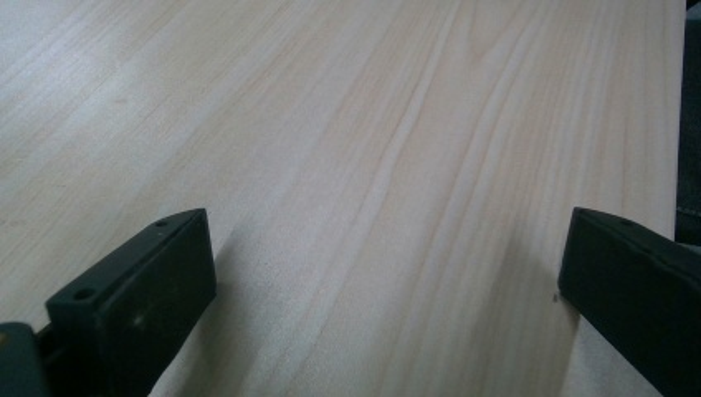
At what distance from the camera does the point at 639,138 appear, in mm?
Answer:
122
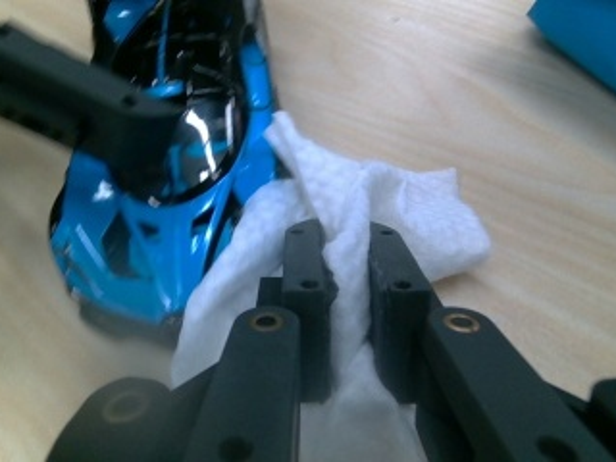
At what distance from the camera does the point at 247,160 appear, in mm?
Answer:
103
